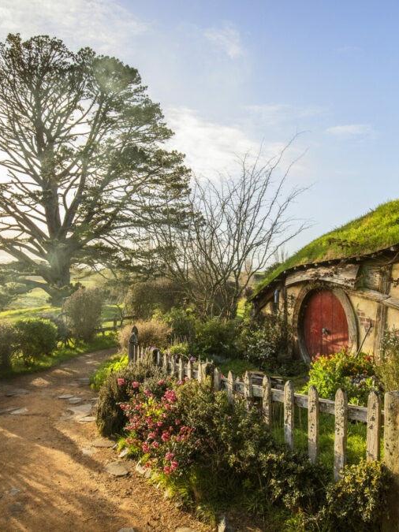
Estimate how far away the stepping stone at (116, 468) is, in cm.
558.4
